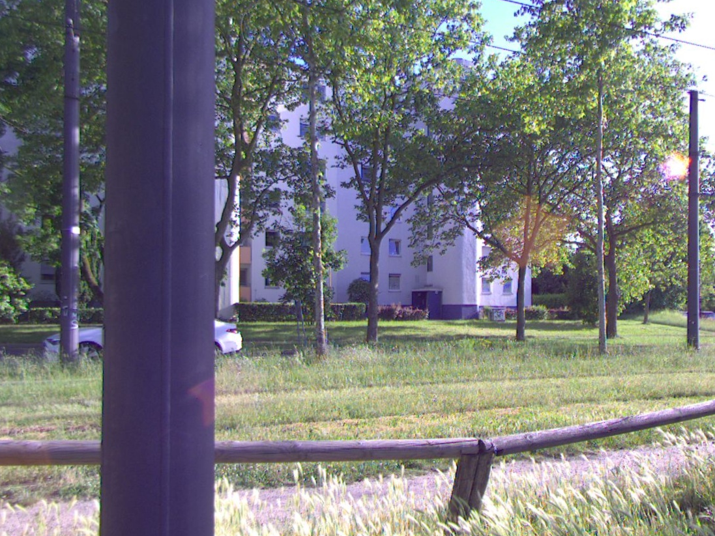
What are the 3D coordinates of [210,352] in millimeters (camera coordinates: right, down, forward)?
(-3198, 1798, 14430)

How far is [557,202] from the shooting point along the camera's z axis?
3533 cm

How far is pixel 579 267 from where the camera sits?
47.4 m

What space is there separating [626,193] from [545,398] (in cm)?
2560

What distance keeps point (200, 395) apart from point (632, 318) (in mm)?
50591

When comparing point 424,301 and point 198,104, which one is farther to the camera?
point 424,301

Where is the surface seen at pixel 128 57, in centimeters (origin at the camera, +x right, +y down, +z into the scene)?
(-63, -56, 187)

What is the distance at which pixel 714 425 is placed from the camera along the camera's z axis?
285 inches

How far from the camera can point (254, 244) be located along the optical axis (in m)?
47.1

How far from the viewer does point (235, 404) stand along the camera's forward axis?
8153mm

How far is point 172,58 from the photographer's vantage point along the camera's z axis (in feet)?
6.33

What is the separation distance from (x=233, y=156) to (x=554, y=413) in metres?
16.3

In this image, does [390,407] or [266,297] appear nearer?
[390,407]

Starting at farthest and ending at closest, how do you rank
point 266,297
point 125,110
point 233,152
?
point 266,297, point 233,152, point 125,110

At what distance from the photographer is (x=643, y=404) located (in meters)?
8.45

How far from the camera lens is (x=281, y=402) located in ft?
27.7

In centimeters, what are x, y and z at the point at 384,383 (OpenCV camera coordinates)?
(47, 190, 1087)

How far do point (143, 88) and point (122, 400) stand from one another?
8.14m

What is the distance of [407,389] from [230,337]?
8.93m

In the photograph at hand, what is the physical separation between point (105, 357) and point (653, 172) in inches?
1058

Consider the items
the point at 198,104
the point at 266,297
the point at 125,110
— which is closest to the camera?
the point at 125,110

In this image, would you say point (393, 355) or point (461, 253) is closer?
point (393, 355)

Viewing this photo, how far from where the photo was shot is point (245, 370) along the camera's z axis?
11.7 metres
